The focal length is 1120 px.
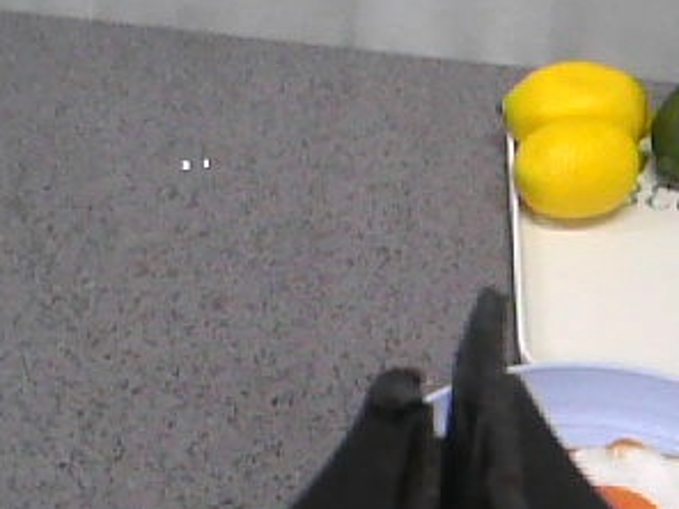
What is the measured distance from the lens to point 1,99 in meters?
0.71

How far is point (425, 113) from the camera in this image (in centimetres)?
73.1

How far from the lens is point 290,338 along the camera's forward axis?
539 mm

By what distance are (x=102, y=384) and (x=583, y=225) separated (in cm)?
27.6

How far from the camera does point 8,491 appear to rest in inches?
18.10

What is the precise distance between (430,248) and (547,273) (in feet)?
0.21

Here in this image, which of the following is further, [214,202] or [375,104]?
[375,104]

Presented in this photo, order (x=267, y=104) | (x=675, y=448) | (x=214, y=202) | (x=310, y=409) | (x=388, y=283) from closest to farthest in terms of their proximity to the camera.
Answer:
(x=675, y=448)
(x=310, y=409)
(x=388, y=283)
(x=214, y=202)
(x=267, y=104)

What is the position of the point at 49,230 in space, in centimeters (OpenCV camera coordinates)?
(-14.9, -1.3, 60.3)

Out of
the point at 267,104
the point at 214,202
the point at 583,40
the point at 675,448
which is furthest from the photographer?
the point at 583,40

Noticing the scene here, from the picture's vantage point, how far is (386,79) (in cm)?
76.9

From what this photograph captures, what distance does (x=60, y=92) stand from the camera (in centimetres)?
72.1

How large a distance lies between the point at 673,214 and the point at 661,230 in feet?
0.07

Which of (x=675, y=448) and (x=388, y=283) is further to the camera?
(x=388, y=283)

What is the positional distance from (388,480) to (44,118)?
64.0 centimetres

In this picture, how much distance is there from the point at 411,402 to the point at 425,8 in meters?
0.71

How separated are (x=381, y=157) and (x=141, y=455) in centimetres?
26.9

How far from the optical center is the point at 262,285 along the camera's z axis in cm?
57.1

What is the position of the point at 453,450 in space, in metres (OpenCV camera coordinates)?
(0.011, 0.019, 0.112)

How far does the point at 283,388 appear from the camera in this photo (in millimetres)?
512

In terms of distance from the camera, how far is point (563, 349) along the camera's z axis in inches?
21.18

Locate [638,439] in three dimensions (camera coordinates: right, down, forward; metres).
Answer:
(0.128, 0.079, 0.477)

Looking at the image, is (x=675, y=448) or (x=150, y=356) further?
(x=150, y=356)
